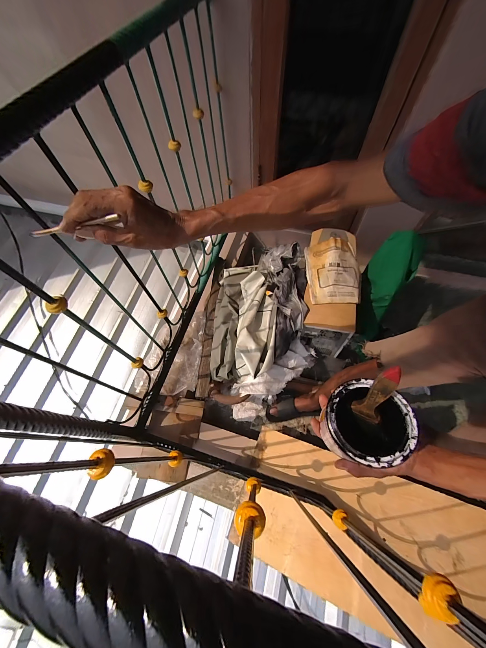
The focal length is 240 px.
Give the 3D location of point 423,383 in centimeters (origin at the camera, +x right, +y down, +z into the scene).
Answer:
(42.9, 14.1, 56.4)

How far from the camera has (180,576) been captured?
11.8cm

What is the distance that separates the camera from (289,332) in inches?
33.75

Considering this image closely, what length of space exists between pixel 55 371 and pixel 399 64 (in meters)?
2.113

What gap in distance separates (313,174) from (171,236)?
0.211 meters

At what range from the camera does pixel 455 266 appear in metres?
1.409

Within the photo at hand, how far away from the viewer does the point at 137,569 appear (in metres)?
0.117

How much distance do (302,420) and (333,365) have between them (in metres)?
0.287

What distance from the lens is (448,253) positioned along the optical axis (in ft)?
4.558

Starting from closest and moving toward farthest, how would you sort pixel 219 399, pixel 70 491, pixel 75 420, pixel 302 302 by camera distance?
pixel 75 420 < pixel 302 302 < pixel 219 399 < pixel 70 491

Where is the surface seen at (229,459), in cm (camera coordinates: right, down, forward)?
(-5.2, 53.1, 93.1)

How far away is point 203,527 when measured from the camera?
1.119m

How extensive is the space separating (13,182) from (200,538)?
2.758 m

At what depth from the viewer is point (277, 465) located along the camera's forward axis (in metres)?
0.905

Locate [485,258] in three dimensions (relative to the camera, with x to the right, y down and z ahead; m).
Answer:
(1.433, -0.385, 1.400)

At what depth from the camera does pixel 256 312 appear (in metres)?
0.966

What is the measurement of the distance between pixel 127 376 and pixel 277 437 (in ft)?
3.264

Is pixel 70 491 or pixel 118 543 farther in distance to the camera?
pixel 70 491

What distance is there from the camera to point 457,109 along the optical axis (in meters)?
0.212

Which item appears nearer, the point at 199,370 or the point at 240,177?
the point at 199,370

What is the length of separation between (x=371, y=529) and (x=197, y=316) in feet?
3.488

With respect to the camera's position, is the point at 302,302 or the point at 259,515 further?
the point at 302,302

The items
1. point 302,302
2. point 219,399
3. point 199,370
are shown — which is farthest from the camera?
point 199,370
